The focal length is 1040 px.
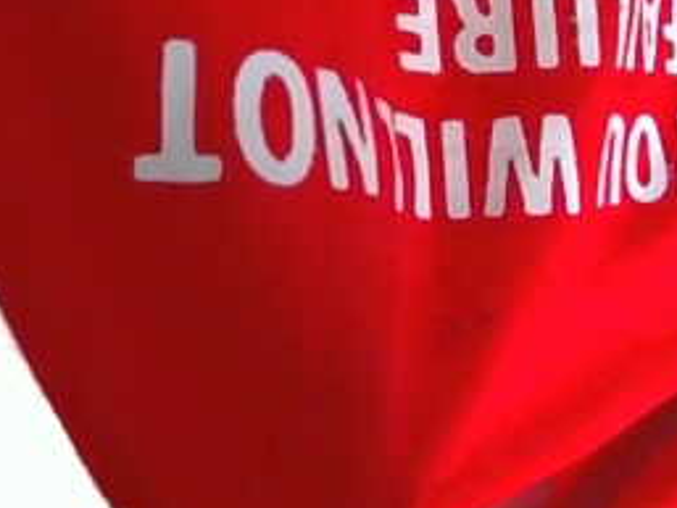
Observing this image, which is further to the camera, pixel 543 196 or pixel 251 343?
pixel 543 196

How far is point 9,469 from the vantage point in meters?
0.14

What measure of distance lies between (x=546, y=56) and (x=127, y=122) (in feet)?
0.18

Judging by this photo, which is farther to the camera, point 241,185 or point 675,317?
point 675,317

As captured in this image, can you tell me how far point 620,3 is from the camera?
0.384 ft

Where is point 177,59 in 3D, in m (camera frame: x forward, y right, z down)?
(0.074, -0.012, -0.014)

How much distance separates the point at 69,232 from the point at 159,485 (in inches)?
0.70

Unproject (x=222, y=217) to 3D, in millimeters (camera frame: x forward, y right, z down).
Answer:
(72, -8, -3)

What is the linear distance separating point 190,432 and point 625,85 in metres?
0.07

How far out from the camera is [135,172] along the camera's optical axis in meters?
0.07

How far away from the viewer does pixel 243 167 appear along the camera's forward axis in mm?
74

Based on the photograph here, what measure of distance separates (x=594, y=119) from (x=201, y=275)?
5.8cm

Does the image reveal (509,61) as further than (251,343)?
Yes

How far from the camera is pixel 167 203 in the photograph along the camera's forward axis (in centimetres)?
7.1

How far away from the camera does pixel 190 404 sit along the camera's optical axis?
7.0 cm

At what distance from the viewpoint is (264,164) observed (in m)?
0.07

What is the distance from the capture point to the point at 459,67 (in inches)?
4.14

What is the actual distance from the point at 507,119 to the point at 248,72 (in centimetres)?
3.8

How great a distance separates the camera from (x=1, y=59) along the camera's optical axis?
0.07 meters

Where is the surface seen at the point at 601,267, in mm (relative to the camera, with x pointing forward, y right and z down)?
(112, 28, 1)
